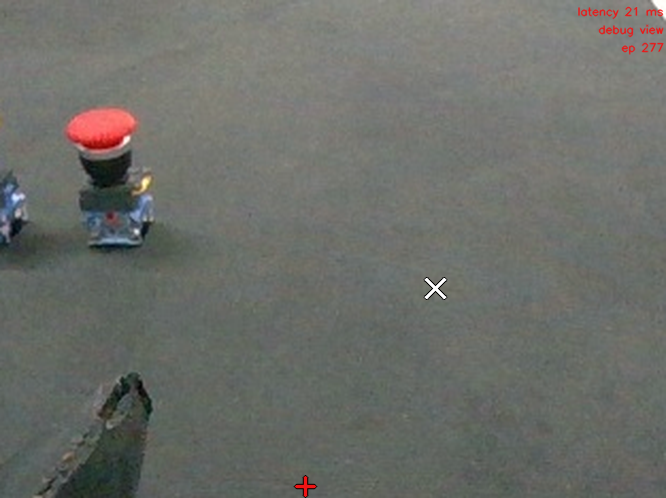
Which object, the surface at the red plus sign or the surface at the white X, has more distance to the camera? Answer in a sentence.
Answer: Checking the surface at the red plus sign against the surface at the white X, the farther from the camera turns out to be the surface at the white X.
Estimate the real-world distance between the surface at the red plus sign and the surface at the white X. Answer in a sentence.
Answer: The distance of the surface at the red plus sign from the surface at the white X is about 6.2 inches.
